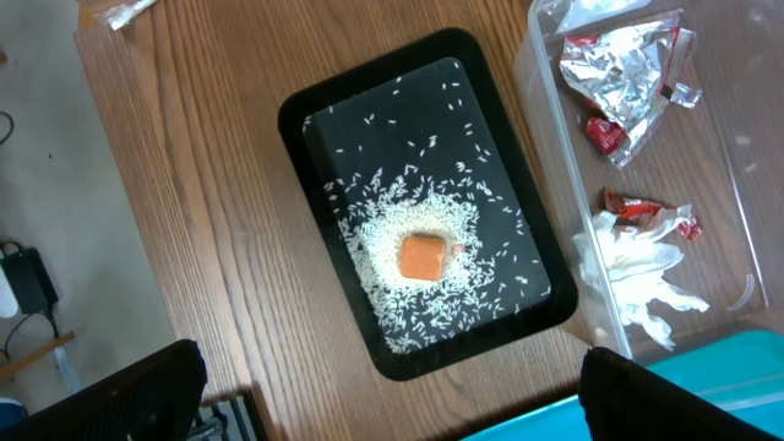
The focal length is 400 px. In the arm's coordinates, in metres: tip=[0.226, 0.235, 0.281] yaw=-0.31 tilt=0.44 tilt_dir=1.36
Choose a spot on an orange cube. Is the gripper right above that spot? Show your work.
Orange cube: pixel (423, 250)
Where the gripper would land: (404, 254)
Gap right in the image ≈ 0.016 m
Gap up in the image ≈ 0.004 m
Image right, in the arm's axes = (cos(yaw), sin(yaw)) = (cos(-0.31), sin(-0.31)) = (0.952, -0.305)
Image up, in the arm's axes = (-sin(yaw), cos(yaw)) = (0.305, 0.952)
Move = gap right × image right + gap up × image up = 0.016 × (0.952, -0.305) + 0.004 × (0.305, 0.952) = (0.016, -0.001) m
Target = tip + move = (0.226, 0.235) + (0.016, -0.001) = (0.242, 0.234) m
Length of the move = √(0.016² + (-0.001)²) = 0.016 m
Lined up (within 0.02 m)? 0.016 < 0.02, so yes
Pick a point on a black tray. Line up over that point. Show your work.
Black tray: pixel (450, 44)
Where the gripper would land: (404, 254)
Gap right in the image ≈ 0.040 m
Gap up in the image ≈ 0.193 m
Image right, in the arm's axes = (cos(yaw), sin(yaw)) = (cos(-0.31), sin(-0.31)) = (0.952, -0.305)
Image up, in the arm's axes = (-sin(yaw), cos(yaw)) = (0.305, 0.952)
Move = gap right × image right + gap up × image up = 0.040 × (0.952, -0.305) + 0.193 × (0.305, 0.952) = (0.097, 0.172) m
Target = tip + move = (0.226, 0.235) + (0.097, 0.172) = (0.323, 0.407) m
Length of the move = √(0.097² + 0.172²) = 0.197 m
Lined up before moving (within 0.02 m)? 0.197 ≥ 0.02, so no
